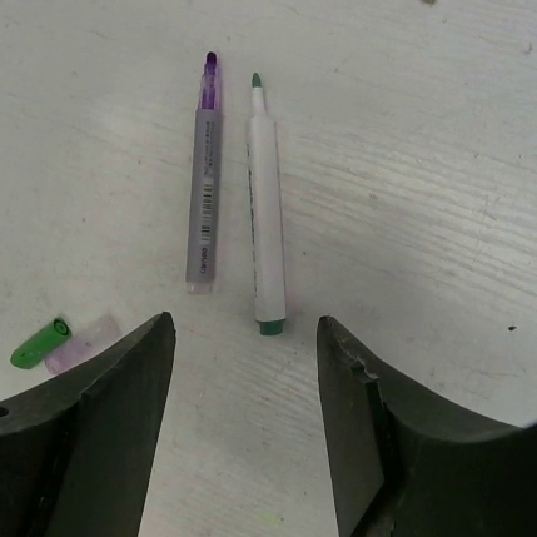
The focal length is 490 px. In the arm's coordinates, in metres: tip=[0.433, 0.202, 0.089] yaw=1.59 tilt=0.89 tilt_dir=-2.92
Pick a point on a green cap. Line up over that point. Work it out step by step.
Green cap: pixel (268, 328)
Going straight down, the gripper lands at: (286, 309)
Gap right in the picture ≈ -0.008 m
Gap up in the picture ≈ -0.009 m
Picture right, in the arm's axes = (cos(yaw), sin(yaw)) = (cos(1.59), sin(1.59)) = (-0.019, 1.000)
Picture up, in the arm's axes = (-sin(yaw), cos(yaw)) = (-1.000, -0.019)
Move = gap right * picture right + gap up * picture up = -0.008 * (-0.019, 1.000) + (-0.009) * (-1.000, -0.019) = (0.009, -0.008) m
Target = tip + move = (0.433, 0.202) + (0.009, -0.008) = (0.442, 0.194) m
Length of the move = sqrt(0.009^2 + (-0.008)^2) = 0.012 m
Lined up before the move (within 0.02 m)? 0.012 < 0.02, so yes
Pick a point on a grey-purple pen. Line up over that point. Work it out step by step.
Grey-purple pen: pixel (202, 250)
Going straight down, the gripper lands at: (286, 309)
Gap right in the picture ≈ -0.038 m
Gap up in the picture ≈ 0.025 m
Picture right, in the arm's axes = (cos(yaw), sin(yaw)) = (cos(1.59), sin(1.59)) = (-0.019, 1.000)
Picture up, in the arm's axes = (-sin(yaw), cos(yaw)) = (-1.000, -0.019)
Move = gap right * picture right + gap up * picture up = -0.038 * (-0.019, 1.000) + 0.025 * (-1.000, -0.019) = (-0.024, -0.038) m
Target = tip + move = (0.433, 0.202) + (-0.024, -0.038) = (0.409, 0.164) m
Length of the move = sqrt((-0.024)^2 + (-0.038)^2) = 0.045 m
Lined up before the move (within 0.02 m)? 0.045 >= 0.02, so no
